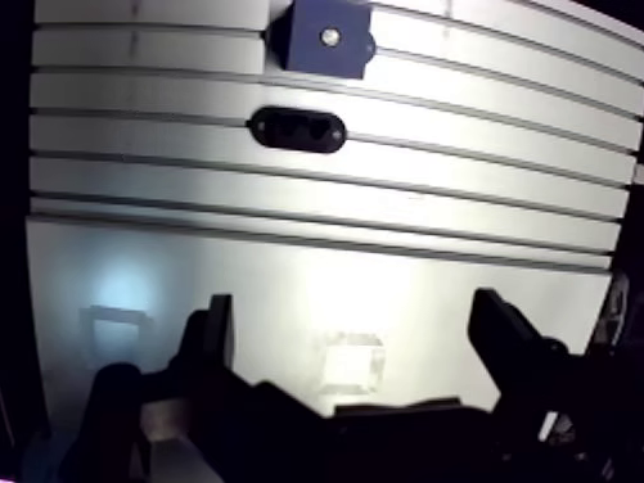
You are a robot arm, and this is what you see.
**Question:** the spot at <252, 93> further from lens than the spot at <575, 315>
(yes/no)
**Answer:** no

**Question:** Tell me the distance between the camera and the spot at <106, 254>. Use cm.
**Answer:** 53.7 centimetres

**Question:** Report the depth value at the spot at <221, 150>. Use cm.
**Answer:** 52.9 centimetres

**Question:** Where along the depth axis is the spot at <149, 61>, counting from the camera? Use cm.
**Answer:** 48.5 centimetres

**Question:** what is distance of the spot at <98, 278> to the camera
Use cm.
**Answer:** 54.5 centimetres

